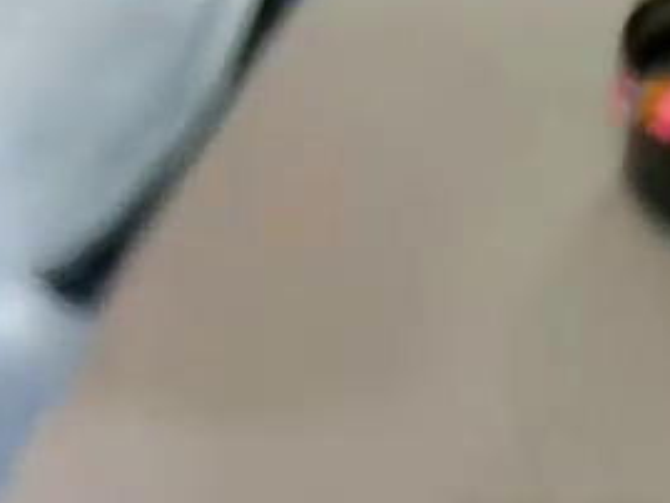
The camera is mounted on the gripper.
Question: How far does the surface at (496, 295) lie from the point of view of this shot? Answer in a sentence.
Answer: The camera sees the surface at (496, 295) at a depth of 0.405 m.

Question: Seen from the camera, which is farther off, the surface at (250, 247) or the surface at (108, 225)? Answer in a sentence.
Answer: Given the surface at (250, 247) and the surface at (108, 225), the farther one from the lens is the surface at (108, 225).

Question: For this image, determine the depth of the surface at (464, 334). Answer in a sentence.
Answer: The surface at (464, 334) lies at roughly 0.402 m from the camera.

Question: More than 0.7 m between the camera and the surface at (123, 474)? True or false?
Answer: false

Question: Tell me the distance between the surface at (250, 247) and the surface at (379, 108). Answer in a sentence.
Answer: distance from the surface at (250, 247) to the surface at (379, 108) is roughly 0.097 m

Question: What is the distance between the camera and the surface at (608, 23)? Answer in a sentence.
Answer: The z-distance from the camera to the surface at (608, 23) is 0.448 m.

